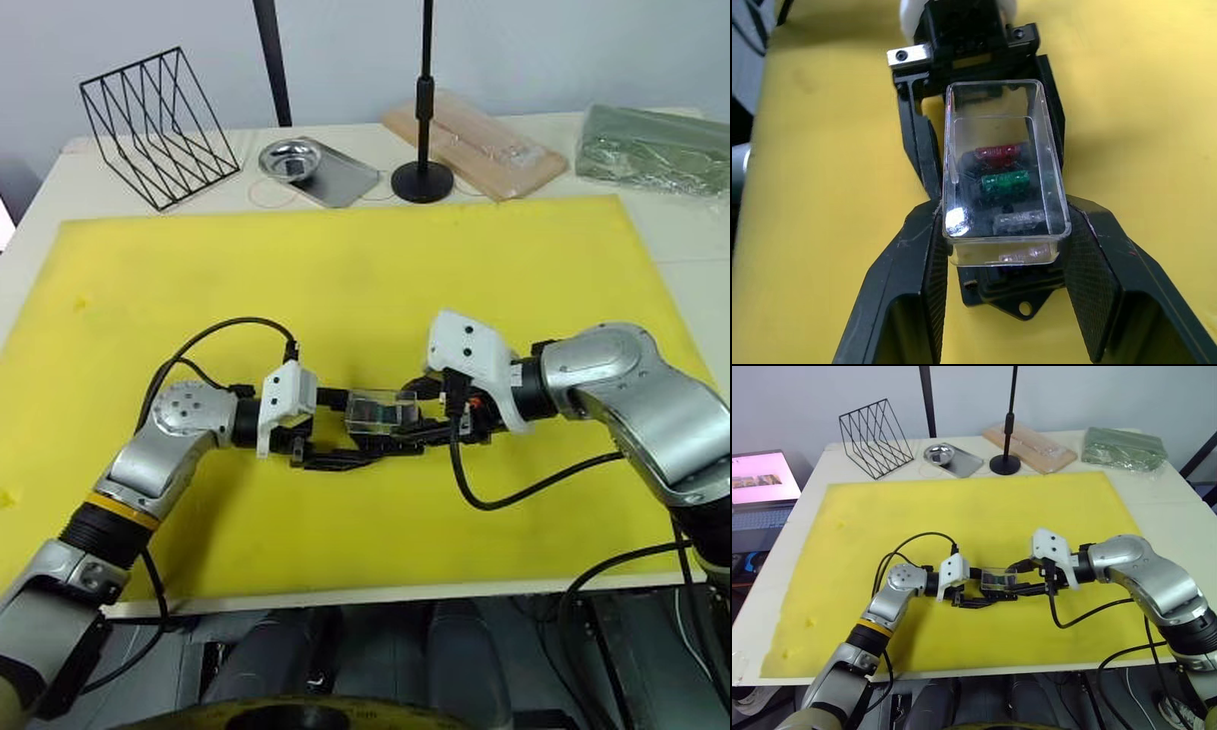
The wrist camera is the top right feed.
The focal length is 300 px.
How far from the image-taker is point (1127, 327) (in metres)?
0.061

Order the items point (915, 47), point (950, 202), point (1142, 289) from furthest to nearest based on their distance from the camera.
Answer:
1. point (915, 47)
2. point (950, 202)
3. point (1142, 289)

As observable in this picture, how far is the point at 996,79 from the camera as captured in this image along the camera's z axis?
0.155m

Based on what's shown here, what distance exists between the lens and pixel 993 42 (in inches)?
5.26

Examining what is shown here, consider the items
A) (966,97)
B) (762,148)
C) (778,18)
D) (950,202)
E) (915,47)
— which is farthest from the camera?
(778,18)

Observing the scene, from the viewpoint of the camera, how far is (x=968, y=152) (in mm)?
107

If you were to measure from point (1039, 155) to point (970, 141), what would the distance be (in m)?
0.026

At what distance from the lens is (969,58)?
5.38 inches

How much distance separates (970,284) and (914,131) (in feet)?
0.244

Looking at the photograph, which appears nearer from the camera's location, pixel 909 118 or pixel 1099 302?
pixel 1099 302

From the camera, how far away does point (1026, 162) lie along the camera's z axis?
0.343ft

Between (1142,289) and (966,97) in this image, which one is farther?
(966,97)

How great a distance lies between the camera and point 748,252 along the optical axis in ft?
0.490

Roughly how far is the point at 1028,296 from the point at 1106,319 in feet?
0.229

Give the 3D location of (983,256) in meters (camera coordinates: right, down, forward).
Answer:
(0.002, 0.022, 0.086)

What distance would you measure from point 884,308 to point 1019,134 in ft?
0.255

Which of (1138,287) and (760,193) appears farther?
(760,193)

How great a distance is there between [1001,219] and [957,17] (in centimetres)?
9.5

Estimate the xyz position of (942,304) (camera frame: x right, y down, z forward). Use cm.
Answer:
(-0.8, 3.2, 7.5)

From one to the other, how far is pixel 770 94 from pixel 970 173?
17.9 cm

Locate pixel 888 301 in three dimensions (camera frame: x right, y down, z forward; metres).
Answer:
(-0.017, 0.024, 0.057)

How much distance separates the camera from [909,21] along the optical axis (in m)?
0.151

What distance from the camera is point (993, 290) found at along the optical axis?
0.124 metres
